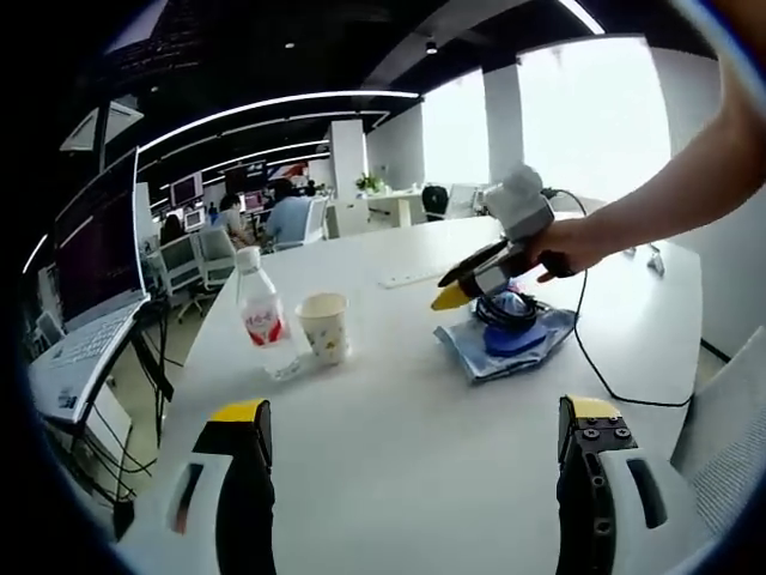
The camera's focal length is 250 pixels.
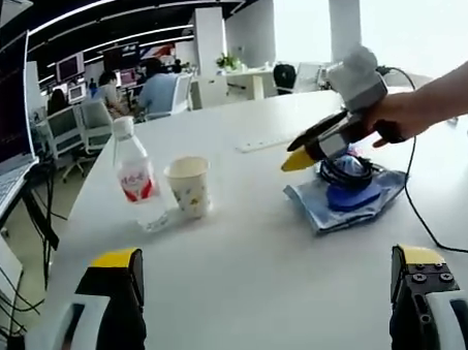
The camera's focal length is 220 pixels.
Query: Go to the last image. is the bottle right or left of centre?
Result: Left.
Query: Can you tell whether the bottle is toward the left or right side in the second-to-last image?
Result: Left.
